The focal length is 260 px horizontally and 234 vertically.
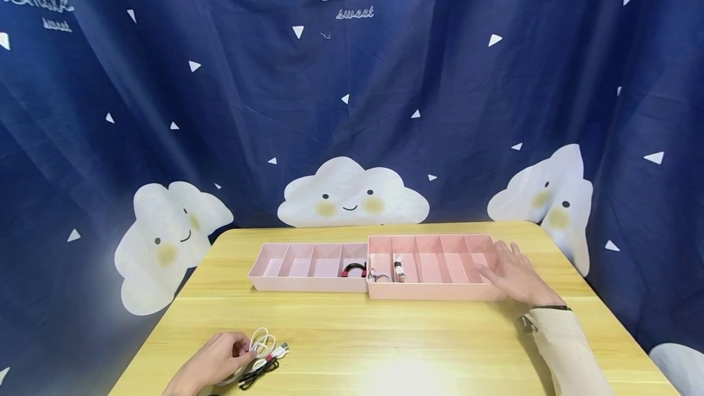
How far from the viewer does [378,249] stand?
706 millimetres

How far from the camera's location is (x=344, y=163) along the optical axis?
2.304 feet

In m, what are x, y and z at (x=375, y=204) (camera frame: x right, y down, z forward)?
(0.062, 0.024, 0.782)

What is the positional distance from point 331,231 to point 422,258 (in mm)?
288

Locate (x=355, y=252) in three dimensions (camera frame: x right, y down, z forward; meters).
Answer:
(0.001, 0.170, 0.717)

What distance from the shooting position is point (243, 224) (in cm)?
86.6

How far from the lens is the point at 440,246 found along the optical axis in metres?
0.69

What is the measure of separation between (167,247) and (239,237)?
0.653 ft

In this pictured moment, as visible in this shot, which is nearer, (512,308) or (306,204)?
(512,308)

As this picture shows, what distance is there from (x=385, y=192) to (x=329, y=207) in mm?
176

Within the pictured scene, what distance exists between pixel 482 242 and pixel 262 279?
1.856ft

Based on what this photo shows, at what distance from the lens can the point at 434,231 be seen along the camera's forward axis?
0.81 m

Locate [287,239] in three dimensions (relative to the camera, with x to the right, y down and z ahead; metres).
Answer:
(-0.197, 0.138, 0.761)

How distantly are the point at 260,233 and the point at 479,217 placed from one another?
2.256 feet

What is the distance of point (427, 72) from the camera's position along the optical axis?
21.94 inches

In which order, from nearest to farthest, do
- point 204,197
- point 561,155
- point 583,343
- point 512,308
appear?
point 583,343, point 512,308, point 561,155, point 204,197

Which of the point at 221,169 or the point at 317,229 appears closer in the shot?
the point at 221,169

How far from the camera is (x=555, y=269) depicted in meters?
0.63

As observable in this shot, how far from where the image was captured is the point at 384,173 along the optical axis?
2.384 ft

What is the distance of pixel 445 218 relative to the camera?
0.81m

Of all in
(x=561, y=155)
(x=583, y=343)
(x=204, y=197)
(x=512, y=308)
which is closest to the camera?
(x=583, y=343)

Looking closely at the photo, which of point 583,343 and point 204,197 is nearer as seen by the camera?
point 583,343

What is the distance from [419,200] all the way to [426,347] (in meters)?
0.41
